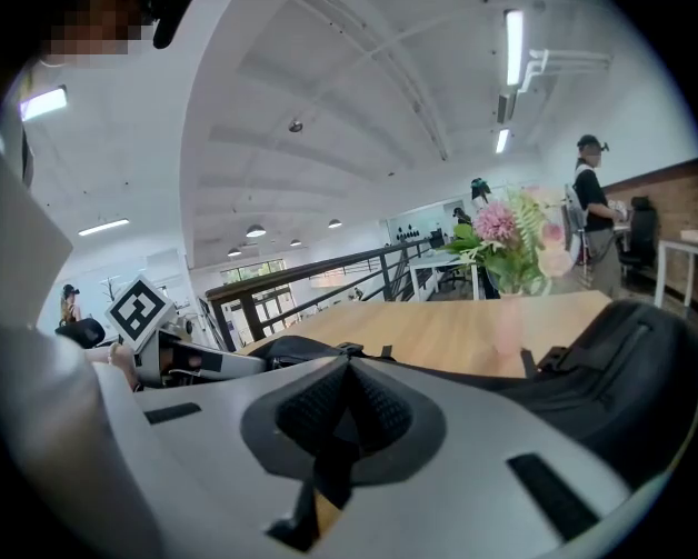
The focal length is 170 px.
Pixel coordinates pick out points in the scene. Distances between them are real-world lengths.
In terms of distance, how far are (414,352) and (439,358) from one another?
0.063 meters

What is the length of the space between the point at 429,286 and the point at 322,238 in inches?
179.43

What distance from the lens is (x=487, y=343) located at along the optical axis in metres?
0.305

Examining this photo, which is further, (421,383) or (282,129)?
(282,129)

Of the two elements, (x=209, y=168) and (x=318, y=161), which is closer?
(x=209, y=168)

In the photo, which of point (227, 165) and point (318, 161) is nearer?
point (227, 165)

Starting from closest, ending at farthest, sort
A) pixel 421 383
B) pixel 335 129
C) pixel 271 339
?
pixel 421 383, pixel 271 339, pixel 335 129

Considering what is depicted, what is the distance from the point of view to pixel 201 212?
3486 millimetres

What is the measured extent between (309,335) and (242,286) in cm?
40.0

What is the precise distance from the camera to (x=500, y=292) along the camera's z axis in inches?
10.02

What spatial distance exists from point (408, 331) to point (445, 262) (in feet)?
5.188

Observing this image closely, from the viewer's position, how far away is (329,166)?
153.85 inches

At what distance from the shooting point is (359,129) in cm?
275.9

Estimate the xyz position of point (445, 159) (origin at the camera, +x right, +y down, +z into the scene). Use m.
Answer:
(2.891, -3.586, 3.970)

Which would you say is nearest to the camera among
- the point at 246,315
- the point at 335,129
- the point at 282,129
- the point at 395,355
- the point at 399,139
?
the point at 395,355

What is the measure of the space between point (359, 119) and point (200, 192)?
3.868 m

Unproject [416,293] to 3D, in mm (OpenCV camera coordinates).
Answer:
(840, 182, 2015)

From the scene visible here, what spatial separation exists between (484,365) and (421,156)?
18.276 feet

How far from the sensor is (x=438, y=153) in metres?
3.860

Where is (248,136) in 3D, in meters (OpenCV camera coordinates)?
(-1.828, -2.598, 2.192)

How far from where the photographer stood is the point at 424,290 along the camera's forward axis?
109.48 inches

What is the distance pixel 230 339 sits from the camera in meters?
0.652

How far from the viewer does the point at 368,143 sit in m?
3.283
